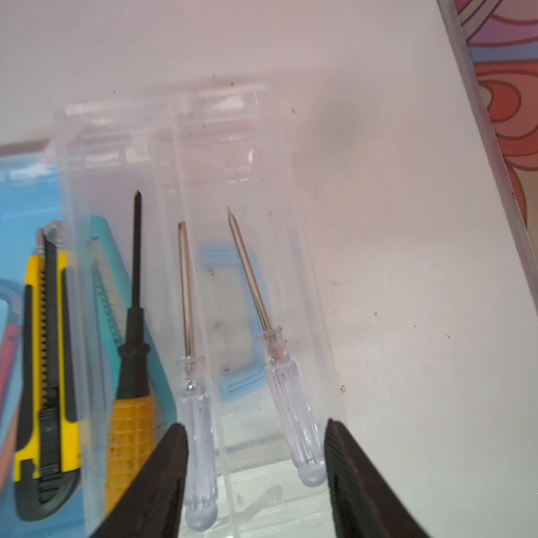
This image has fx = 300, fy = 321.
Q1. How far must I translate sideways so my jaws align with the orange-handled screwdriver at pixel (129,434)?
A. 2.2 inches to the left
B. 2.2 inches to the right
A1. A

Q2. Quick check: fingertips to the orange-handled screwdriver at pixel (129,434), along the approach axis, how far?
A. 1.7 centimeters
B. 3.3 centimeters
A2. B

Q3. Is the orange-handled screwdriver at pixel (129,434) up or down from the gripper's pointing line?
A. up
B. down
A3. B

